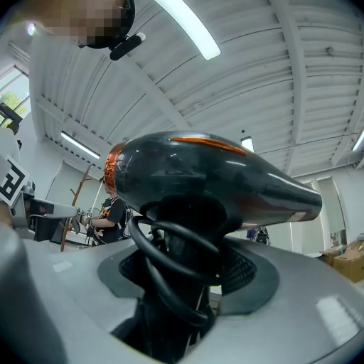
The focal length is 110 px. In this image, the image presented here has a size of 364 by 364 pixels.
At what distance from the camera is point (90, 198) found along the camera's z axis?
3577 millimetres

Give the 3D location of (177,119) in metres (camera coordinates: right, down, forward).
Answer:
(-0.069, -1.015, 1.583)

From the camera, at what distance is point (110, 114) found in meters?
1.62

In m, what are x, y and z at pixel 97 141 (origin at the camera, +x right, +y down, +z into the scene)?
(-2.158, -1.015, 2.259)

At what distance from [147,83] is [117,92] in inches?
23.33

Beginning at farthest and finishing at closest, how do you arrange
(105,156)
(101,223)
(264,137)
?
(105,156) → (264,137) → (101,223)

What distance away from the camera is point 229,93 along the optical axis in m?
1.18

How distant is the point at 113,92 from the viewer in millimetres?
1244

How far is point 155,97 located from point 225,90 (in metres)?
0.98

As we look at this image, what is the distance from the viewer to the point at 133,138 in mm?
2149

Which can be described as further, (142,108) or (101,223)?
(142,108)

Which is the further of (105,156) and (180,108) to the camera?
(105,156)

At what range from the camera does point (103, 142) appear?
7.493 feet

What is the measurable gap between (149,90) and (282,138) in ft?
8.40

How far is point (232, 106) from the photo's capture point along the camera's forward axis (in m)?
1.34

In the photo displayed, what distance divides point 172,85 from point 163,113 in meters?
0.51

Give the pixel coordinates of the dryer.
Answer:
(207, 177)

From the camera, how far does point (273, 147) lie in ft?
6.12
